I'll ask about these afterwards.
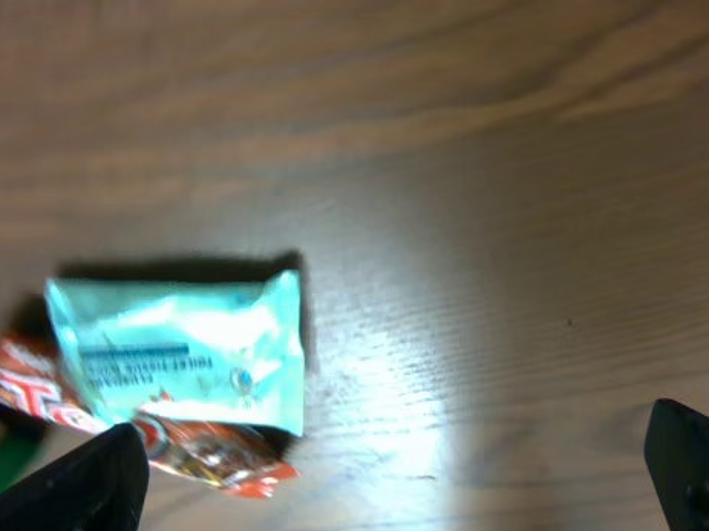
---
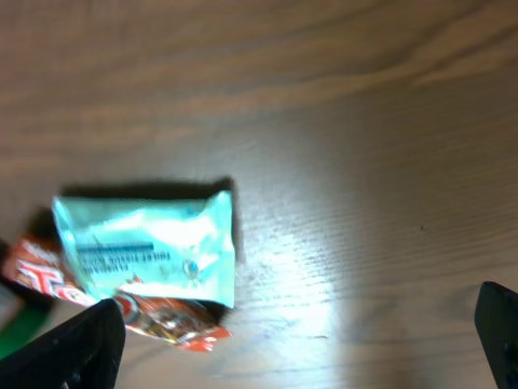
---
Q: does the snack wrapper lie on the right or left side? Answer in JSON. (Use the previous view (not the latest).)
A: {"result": "left"}
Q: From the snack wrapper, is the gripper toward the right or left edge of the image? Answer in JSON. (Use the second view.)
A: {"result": "right"}
